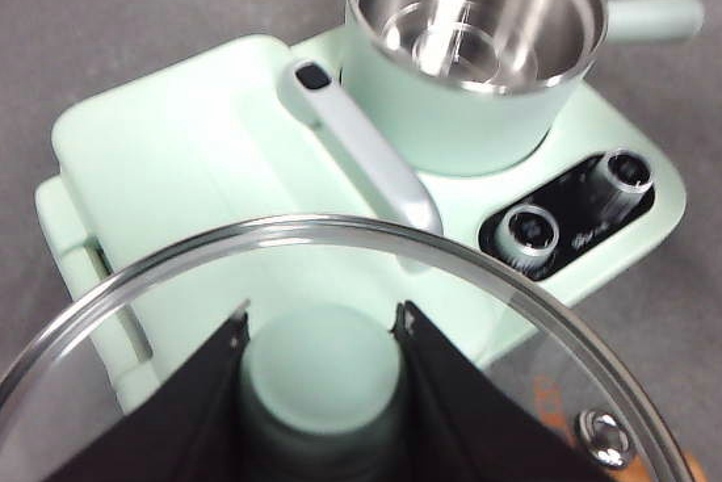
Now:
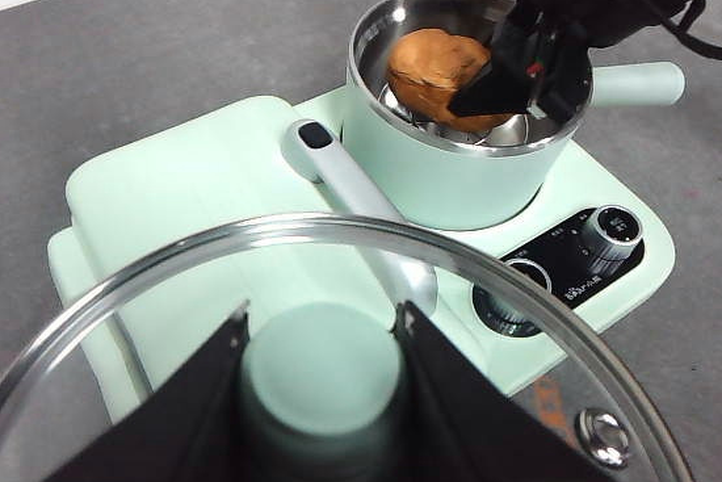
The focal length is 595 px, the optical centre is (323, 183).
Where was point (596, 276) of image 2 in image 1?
[605, 223]
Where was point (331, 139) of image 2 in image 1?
[330, 80]
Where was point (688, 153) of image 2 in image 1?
[701, 94]
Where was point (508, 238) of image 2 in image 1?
[517, 184]
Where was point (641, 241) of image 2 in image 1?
[651, 187]
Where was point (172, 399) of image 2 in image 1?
on the gripper
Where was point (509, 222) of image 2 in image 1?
[518, 167]
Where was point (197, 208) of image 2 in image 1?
[190, 156]
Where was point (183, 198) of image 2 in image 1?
[175, 147]
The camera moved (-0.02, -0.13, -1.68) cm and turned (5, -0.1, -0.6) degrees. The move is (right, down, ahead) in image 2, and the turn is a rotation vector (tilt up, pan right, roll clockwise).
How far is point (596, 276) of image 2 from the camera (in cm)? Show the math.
In image 1: (605, 223)
Lens distortion: small
Corrected for the turn = (605, 223) rotated by (-5, 0.1, 0.6) degrees = (608, 279)
Shift in x = 608 − 596 = 12 px
Pixels from centre = 608 − 323 = 285 px
Depth = (focal length × move right − pixels from centre × move ahead) ÷ shift = (595 × (-0.02) − 285 × (-1.68)) ÷ 12 = (-11.9 − (-478.8)) ÷ 12 = 466.9 ÷ 12 = 38.9 cm
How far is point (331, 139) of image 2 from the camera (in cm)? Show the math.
In image 1: (330, 80)
Lens distortion: small
Corrected for the turn = (330, 80) rotated by (-5, 0.1, 0.6) degrees = (332, 133)
Shift in y = 133 − 139 = -6 px, too small to triangulate
Depth ≈ 36.1 cm
